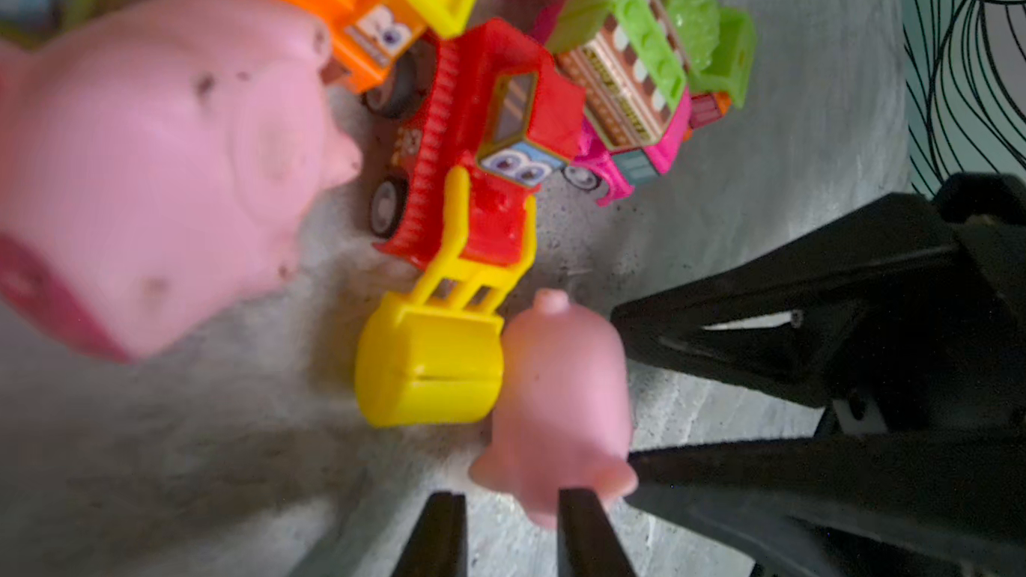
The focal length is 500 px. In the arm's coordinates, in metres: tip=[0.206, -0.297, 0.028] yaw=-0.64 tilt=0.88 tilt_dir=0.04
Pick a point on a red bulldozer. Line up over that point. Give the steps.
Red bulldozer: pixel (478, 153)
Where the gripper would land: (443, 477)
Offset right in the image ~ -0.014 m, ignoring height (the point only appears right of the landing spot because of the viewpoint)
Offset up in the image ~ 0.062 m
Image right, in the arm's axes = (cos(yaw), sin(yaw)) = (cos(-0.64), sin(-0.64)) = (0.802, -0.597)
Image up, in the arm's axes = (-sin(yaw), cos(yaw)) = (0.597, 0.802)
Move = offset right * image right + offset up * image up = -0.014 * (0.802, -0.597) + 0.062 * (0.597, 0.802) = (0.026, 0.058) m
New position = tip + move = (0.206, -0.297) + (0.026, 0.058) = (0.232, -0.239) m
Length of the move = sqrt(0.026**2 + 0.058**2) = 0.064 m
Lined up before the move (within 0.02 m)? 0.064 >= 0.02, so no
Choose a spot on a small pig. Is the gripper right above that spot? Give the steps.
Small pig: pixel (557, 410)
Where the gripper would land: (443, 477)
Offset right in the image ~ 0.011 m
Offset up in the image ~ 0.017 m
Image right, in the arm's axes = (cos(yaw), sin(yaw)) = (cos(-0.64), sin(-0.64)) = (0.802, -0.597)
Image up, in the arm's axes = (-sin(yaw), cos(yaw)) = (0.597, 0.802)
Move = offset right * image right + offset up * image up = 0.011 * (0.802, -0.597) + 0.017 * (0.597, 0.802) = (0.019, 0.007) m
New position = tip + move = (0.206, -0.297) + (0.019, 0.007) = (0.225, -0.290) m
Length of the move = sqrt(0.019**2 + 0.007**2) = 0.02025 m
Lined up (within 0.02 m)? 0.02025 >= 0.02, so no
